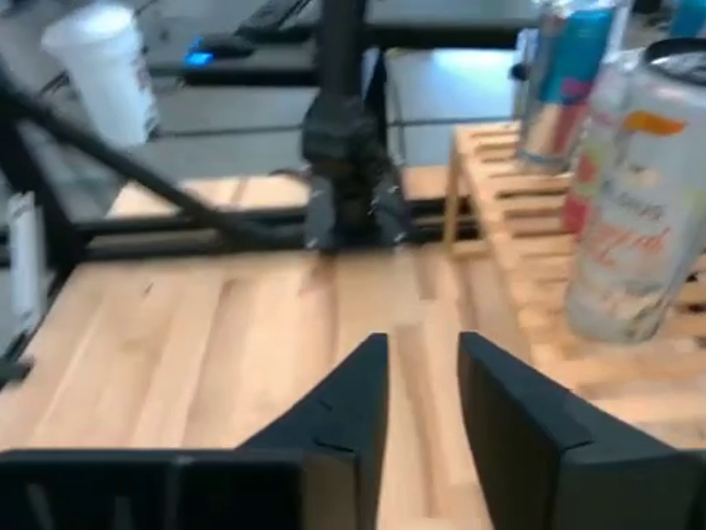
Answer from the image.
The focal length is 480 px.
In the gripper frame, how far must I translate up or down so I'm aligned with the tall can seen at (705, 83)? 58 millimetres up
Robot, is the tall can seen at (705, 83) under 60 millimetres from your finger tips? no
